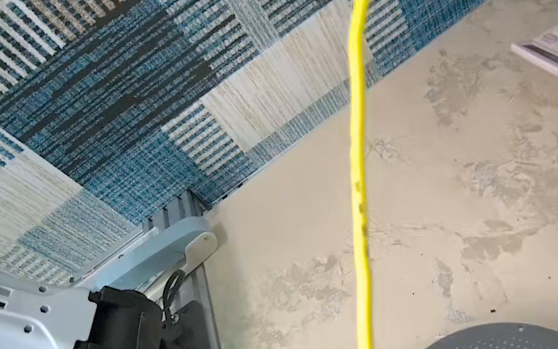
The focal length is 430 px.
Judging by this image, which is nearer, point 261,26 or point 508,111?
point 508,111

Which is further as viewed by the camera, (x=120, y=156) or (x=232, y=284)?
(x=120, y=156)

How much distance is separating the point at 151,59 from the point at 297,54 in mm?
198

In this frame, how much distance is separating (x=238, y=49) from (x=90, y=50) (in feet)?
0.59

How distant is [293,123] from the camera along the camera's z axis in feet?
2.40

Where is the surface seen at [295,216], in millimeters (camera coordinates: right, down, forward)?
(24, 53, 574)

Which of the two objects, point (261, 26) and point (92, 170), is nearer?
point (261, 26)

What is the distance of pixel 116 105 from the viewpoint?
0.66 meters

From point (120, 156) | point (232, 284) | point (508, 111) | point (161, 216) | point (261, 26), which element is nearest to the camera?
point (508, 111)

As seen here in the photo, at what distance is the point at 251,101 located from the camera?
27.58 inches

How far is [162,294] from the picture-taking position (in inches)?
23.83

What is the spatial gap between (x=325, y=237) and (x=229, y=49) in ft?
0.96

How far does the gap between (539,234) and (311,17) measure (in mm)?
431

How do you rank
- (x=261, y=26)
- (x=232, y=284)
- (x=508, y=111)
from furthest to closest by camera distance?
(x=261, y=26) → (x=232, y=284) → (x=508, y=111)

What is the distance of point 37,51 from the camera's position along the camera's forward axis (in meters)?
0.61

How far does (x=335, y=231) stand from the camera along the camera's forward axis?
517 mm

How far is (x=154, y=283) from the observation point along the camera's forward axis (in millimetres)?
608

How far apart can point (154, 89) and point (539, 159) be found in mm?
509

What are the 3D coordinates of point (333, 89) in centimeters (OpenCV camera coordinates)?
(9.3, -12.7, 71.8)

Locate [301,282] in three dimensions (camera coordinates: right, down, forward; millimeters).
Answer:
(28, 118, 499)

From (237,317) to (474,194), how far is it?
30.7 cm

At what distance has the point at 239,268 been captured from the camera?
1.882 ft

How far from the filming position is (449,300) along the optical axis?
379 millimetres
